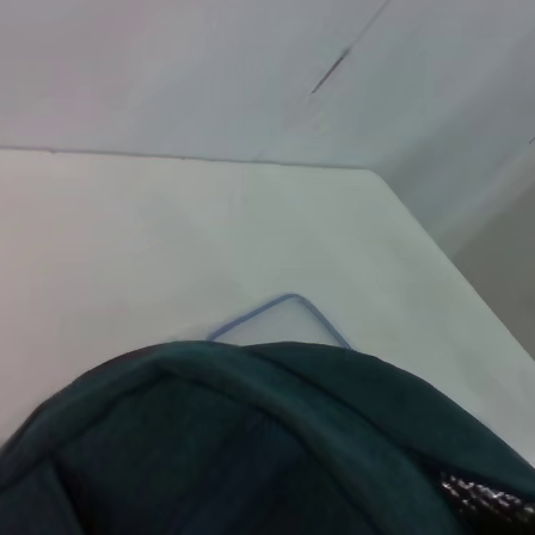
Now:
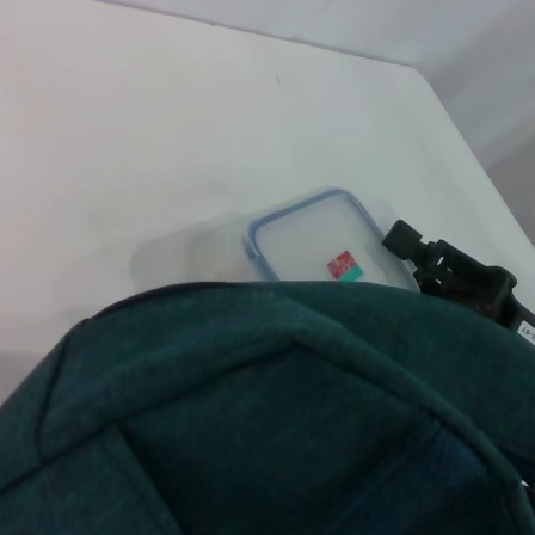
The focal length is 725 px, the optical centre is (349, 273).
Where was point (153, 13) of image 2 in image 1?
[128, 156]
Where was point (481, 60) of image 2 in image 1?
[432, 156]
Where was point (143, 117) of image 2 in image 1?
[125, 247]
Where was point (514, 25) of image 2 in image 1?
[456, 124]
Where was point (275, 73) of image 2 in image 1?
[240, 193]
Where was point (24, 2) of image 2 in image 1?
[16, 163]
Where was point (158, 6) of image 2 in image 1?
[132, 150]
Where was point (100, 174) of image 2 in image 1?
[90, 302]
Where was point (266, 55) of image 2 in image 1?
[232, 178]
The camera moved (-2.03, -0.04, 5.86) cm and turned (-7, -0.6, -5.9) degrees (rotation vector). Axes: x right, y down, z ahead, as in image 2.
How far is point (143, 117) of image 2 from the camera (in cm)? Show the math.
Match in image 1: (125, 247)
Lens distortion: small
Without the rotation = (125, 247) rotated by (7, 0.6, 5.9) degrees = (139, 135)
Disparity in y = 135 - 117 = 18 px
Pixels from centre = 135 - 273 = -138 px
Depth = (focal length * move down - pixels from centre * move ahead) / disparity = (725 * (-0.04) - (-138) * 5.86) / 18 = (-29 - (-808.68)) / 18 = 779.68 / 18 = 43.3 cm
